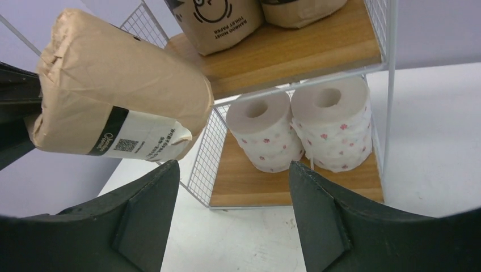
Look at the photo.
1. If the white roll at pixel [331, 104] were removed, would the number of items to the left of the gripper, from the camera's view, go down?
no
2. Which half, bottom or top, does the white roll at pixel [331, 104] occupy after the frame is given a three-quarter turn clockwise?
top
